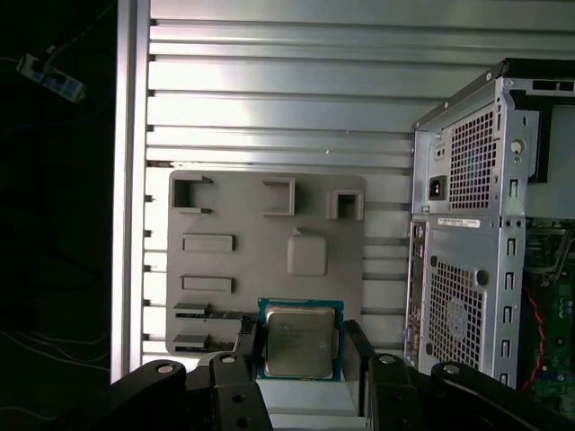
How far back from the lens is the spot at (x=285, y=316)? Roughly is fine. 15 cm
I'm trying to figure out if the spot at (x=482, y=340) or the spot at (x=224, y=33) is closer to the camera. Which? The spot at (x=482, y=340)
How far is the spot at (x=121, y=238) away from the spot at (x=279, y=37)? Roughly is fine. 29 cm
Not the pixel distance, the real one: how far is the spot at (x=244, y=206) from the spot at (x=224, y=33)? Roughly is fine. 20 cm
Can you estimate how far the spot at (x=181, y=300) is from the spot at (x=285, y=316)? Roughly is fine. 27 cm
Compute the depth of the spot at (x=279, y=37) in camera coordinates. Roughly is fine. 40 cm
Camera distance of the spot at (x=244, y=206)? Roughly is fine. 40 cm
